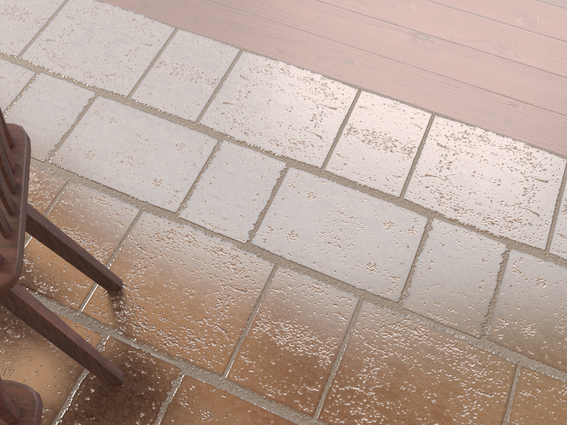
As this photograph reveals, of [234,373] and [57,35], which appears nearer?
[234,373]

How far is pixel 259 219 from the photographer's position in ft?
7.07

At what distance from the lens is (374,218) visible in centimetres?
216

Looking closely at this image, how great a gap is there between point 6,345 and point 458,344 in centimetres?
142

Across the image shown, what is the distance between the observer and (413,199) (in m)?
2.20

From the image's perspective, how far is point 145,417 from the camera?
6.04 ft

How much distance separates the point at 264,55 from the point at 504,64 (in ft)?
3.22

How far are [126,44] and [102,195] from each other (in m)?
0.72

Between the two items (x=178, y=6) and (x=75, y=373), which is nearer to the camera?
(x=75, y=373)

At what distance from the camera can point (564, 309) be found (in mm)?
2012

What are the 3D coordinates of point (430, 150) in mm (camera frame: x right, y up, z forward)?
(547, 231, 2300)

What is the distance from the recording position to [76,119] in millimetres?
2350

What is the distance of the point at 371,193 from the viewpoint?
7.25ft

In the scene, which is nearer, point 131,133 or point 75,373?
point 75,373

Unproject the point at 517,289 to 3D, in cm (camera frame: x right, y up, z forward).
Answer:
(77, -25, 204)

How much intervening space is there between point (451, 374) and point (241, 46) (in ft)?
4.93

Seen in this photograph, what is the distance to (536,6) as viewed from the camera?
8.71ft

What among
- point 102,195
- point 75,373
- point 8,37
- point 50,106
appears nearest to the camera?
point 75,373

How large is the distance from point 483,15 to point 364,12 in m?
0.51

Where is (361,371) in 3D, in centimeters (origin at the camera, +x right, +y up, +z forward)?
(24, -49, 191)

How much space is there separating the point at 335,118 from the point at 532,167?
746 millimetres

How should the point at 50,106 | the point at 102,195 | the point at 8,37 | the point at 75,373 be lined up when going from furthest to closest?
the point at 8,37 > the point at 50,106 > the point at 102,195 > the point at 75,373

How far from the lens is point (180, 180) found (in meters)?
2.23
